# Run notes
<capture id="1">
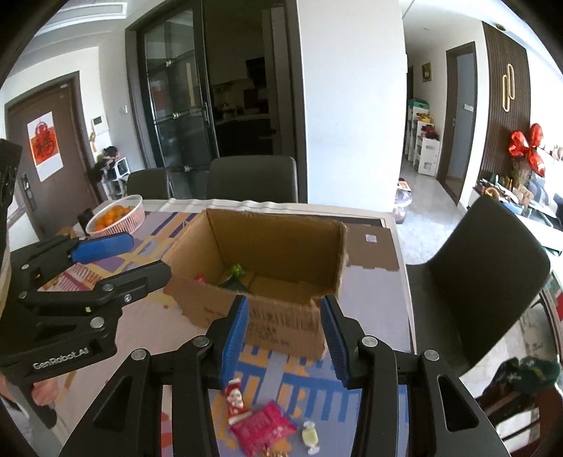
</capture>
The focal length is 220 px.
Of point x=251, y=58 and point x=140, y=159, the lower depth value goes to point x=140, y=159.
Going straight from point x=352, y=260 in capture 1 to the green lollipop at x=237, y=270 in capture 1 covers 0.24 meters.
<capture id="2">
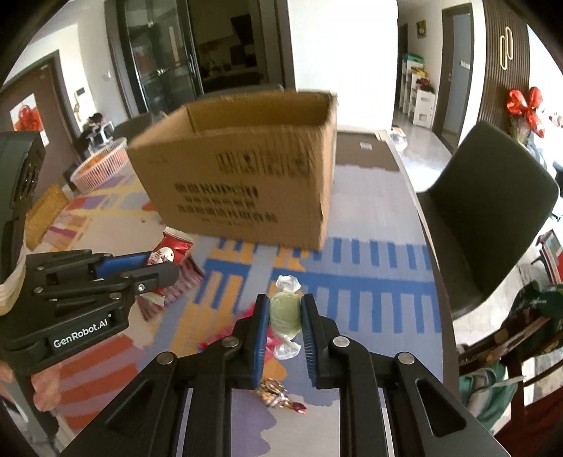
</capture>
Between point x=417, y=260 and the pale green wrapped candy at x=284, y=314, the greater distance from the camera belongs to point x=417, y=260.
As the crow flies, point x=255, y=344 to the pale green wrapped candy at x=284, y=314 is 0.04 meters.
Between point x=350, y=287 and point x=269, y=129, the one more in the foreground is point x=269, y=129.
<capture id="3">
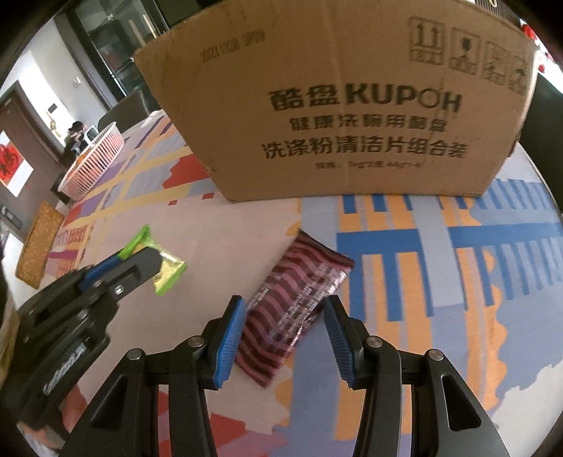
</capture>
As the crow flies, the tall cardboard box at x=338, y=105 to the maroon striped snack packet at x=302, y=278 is 0.10 meters.
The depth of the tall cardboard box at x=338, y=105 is 0.09 meters.
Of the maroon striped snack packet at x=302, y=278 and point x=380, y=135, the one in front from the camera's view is point x=380, y=135.
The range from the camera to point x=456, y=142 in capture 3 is 0.09 meters.
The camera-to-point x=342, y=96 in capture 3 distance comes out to 0.09 meters.
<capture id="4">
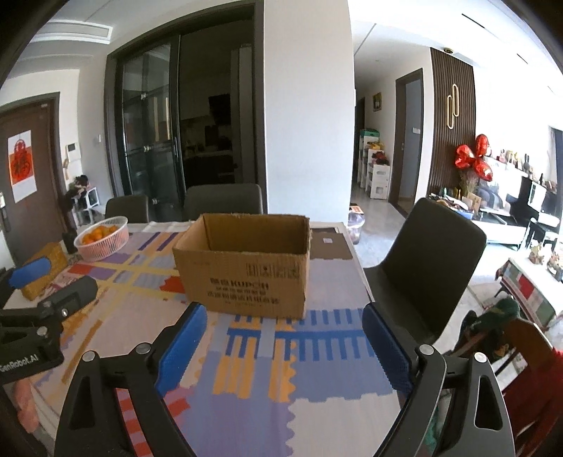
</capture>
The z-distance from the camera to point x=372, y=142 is 3.58 meters.
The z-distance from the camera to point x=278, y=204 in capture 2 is 0.20 meters.
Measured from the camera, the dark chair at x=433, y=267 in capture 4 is 0.59 meters away.
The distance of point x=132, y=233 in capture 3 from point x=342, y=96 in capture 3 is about 0.26 meters.
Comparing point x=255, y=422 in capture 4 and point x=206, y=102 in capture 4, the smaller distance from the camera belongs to point x=255, y=422 in capture 4.
